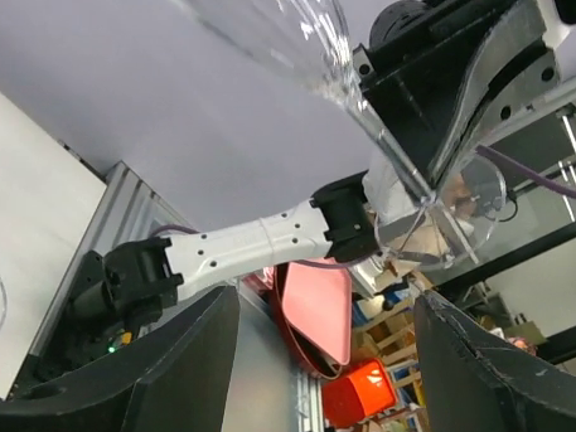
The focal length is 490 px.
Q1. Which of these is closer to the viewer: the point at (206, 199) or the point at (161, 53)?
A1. the point at (161, 53)

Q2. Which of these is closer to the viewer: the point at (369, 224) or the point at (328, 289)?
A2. the point at (369, 224)

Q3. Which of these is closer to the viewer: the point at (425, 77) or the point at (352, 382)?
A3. the point at (425, 77)

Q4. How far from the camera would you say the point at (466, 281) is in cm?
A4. 480.7 cm

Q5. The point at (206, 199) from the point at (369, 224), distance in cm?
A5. 39.1 cm

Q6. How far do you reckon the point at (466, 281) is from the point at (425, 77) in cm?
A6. 492.0 cm

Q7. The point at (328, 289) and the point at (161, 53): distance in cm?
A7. 65.7 cm

